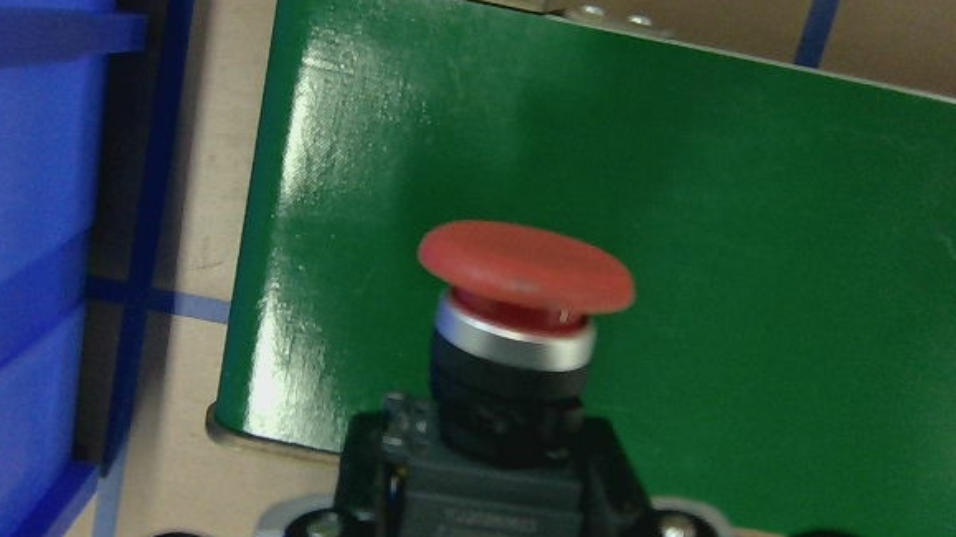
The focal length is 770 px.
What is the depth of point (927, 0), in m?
0.290
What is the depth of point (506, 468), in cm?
13.6
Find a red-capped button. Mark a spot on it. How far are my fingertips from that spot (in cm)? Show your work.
Where the fingertips would meet: at (491, 459), depth ~ 16.0 cm
Red-capped button: at (524, 276), depth ~ 14.4 cm
Ahead = object depth - fingertip depth = 14.4 - 16.0 = -1.6 cm
Right of the fingertips ~ 0.5 cm
Down from the fingertips ~ -4.0 cm
Total distance = sqrt(ahead**2 + right**2 + down**2) = sqrt((-1.6)**2 + 0.5**2 + (-4.0)**2) = 4.3 cm
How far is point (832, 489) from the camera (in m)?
0.256
